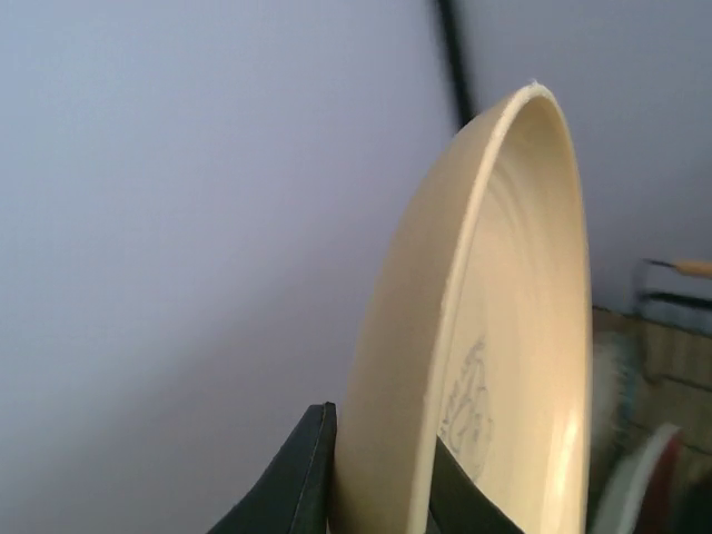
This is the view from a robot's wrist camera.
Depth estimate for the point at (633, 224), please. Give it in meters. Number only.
0.712
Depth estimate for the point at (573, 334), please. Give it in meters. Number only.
0.203
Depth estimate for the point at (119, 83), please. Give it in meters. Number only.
0.421
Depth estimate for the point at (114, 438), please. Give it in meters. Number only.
0.499
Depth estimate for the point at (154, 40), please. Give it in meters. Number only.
0.434
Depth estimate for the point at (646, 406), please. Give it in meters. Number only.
0.600
